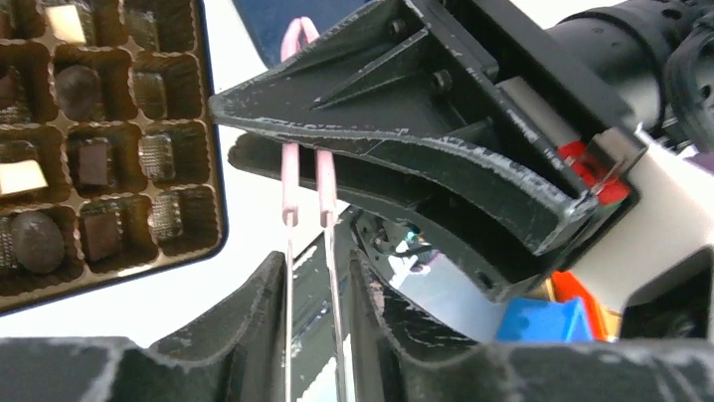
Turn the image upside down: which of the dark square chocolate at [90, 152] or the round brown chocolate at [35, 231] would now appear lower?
The dark square chocolate.
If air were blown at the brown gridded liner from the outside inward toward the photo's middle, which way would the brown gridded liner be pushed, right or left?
Right.
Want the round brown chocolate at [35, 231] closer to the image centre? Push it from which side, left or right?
Left.
